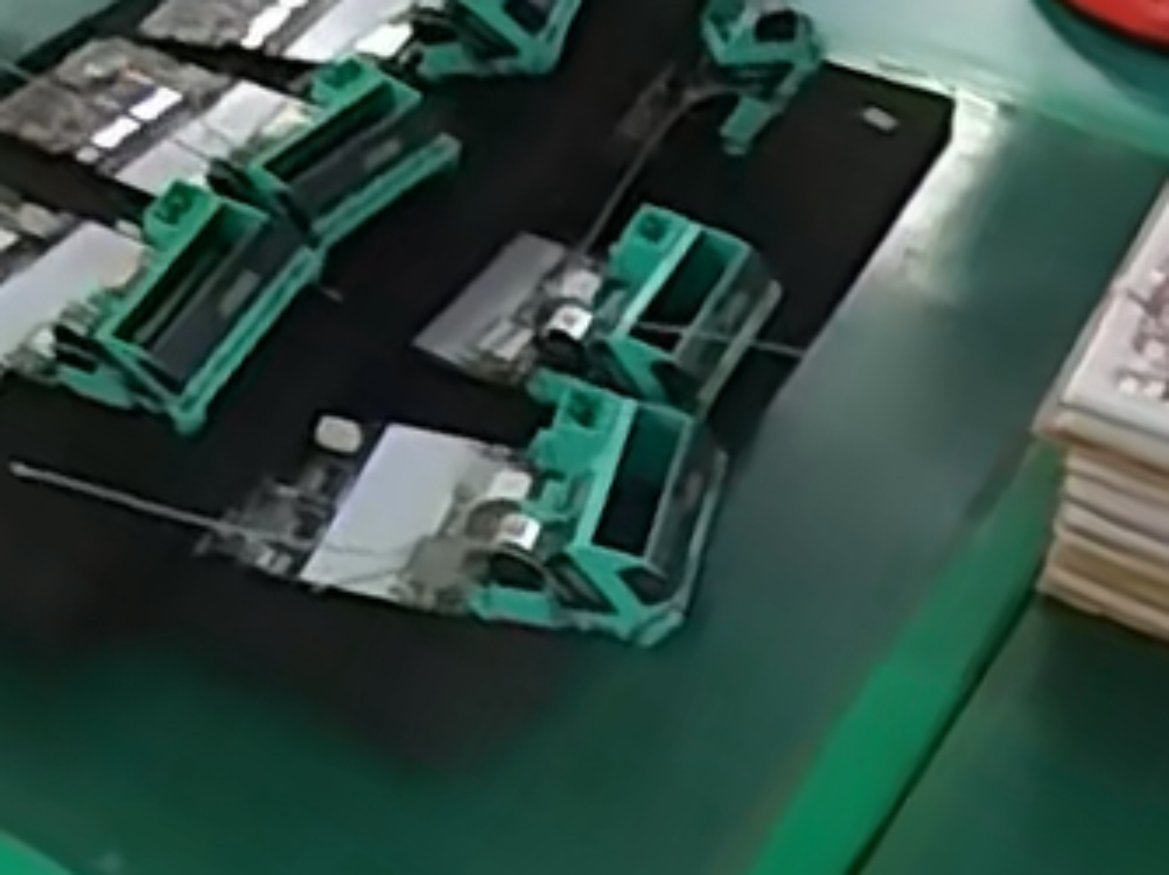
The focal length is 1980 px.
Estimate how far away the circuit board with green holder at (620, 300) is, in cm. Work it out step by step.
Opposite edges: (415, 345), (781, 289)
Real size: about 12.4 cm
Size in pixels = sqrt((781 - 415)^2 + (345 - 289)^2) = 370 px
Depth = focal length * real size / size in pixels = 1980 * 12.4 / 370 = 66.4 cm
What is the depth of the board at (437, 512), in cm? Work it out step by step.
Opposite edges: (218, 521), (691, 604)
Real size: about 14.8 cm
Size in pixels = sqrt((691 - 218)^2 + (604 - 521)^2) = 480 px
Depth = focal length * real size / size in pixels = 1980 * 14.8 / 480 = 61.0 cm
